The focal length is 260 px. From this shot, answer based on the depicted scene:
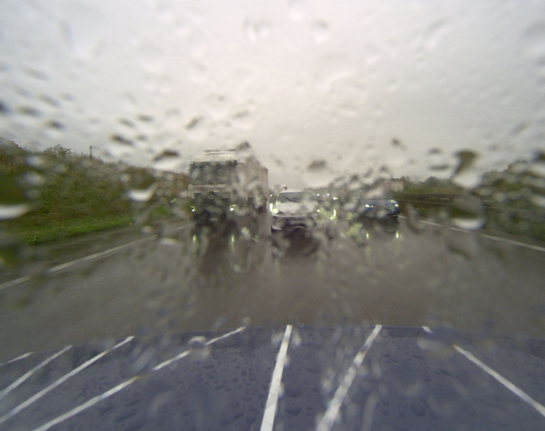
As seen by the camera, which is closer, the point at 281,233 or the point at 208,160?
the point at 281,233

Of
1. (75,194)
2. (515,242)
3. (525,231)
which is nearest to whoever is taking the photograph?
(525,231)

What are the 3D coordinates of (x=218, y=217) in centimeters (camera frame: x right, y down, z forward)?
(-253, 7, 1294)

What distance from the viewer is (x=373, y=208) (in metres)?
12.6

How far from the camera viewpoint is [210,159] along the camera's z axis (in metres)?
13.0

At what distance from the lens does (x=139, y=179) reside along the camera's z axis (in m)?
27.2

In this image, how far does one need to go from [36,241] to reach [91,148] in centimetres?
4425

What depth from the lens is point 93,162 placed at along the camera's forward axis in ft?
79.0

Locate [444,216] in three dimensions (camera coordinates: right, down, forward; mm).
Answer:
(7684, 38, 11312)

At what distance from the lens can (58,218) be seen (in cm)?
1465

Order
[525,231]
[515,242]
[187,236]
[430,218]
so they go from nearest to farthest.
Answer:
[525,231] < [515,242] < [187,236] < [430,218]

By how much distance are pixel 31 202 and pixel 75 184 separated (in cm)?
436

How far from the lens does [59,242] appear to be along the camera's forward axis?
10.6 m

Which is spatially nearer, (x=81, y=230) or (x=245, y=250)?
(x=245, y=250)

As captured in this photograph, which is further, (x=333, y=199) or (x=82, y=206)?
(x=333, y=199)

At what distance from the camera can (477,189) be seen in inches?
1663

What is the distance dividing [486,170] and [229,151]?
55.7 metres

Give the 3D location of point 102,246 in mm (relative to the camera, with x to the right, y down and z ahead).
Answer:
(-5677, 997, 9458)

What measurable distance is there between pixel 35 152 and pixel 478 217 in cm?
2713

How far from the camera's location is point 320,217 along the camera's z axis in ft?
30.8

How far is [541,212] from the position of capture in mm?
7201

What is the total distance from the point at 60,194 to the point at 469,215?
2201 cm

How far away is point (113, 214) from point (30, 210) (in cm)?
490
